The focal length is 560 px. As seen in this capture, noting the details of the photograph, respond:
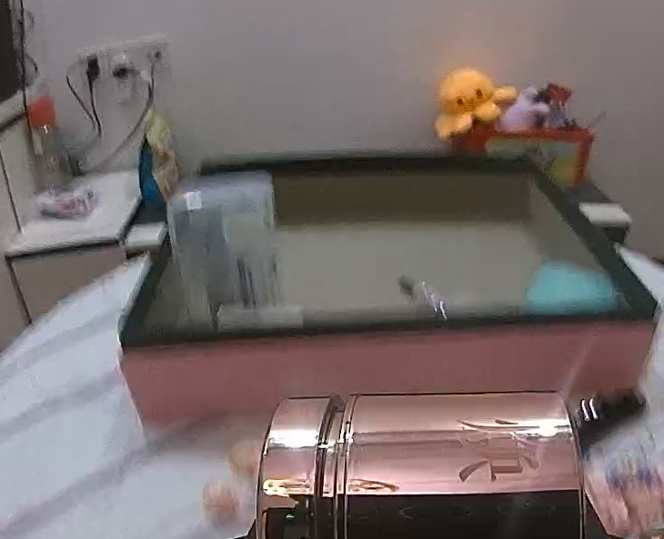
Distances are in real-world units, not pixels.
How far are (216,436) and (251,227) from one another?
0.109 meters

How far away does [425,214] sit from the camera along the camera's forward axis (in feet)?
1.490

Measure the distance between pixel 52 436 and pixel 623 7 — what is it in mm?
1590

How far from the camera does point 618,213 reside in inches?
47.47

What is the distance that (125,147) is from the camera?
137.6 cm

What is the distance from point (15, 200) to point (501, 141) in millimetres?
1134

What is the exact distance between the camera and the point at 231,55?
1.306 m

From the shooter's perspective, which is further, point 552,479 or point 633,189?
point 633,189

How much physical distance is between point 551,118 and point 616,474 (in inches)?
51.00

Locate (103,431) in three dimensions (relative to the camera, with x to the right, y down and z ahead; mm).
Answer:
(-121, 79, 266)

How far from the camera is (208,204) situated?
0.290 meters

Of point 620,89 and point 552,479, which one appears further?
point 620,89

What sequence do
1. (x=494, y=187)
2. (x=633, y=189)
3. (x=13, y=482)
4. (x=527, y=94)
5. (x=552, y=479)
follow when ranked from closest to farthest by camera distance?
1. (x=552, y=479)
2. (x=13, y=482)
3. (x=494, y=187)
4. (x=527, y=94)
5. (x=633, y=189)

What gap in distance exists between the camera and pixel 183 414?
27.1cm

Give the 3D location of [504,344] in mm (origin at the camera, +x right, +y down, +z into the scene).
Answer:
(81, 35, 255)

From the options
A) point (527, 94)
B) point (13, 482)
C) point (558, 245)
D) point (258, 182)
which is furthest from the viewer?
point (527, 94)

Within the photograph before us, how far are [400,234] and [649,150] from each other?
1.419 metres

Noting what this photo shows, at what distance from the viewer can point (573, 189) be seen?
130.3cm

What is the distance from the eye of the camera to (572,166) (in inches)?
50.23

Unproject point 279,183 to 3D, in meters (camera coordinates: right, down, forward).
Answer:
(-0.043, -0.070, 0.448)

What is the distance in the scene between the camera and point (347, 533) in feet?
0.276

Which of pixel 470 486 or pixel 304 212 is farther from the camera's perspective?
pixel 304 212

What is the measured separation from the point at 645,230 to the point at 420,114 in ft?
2.787
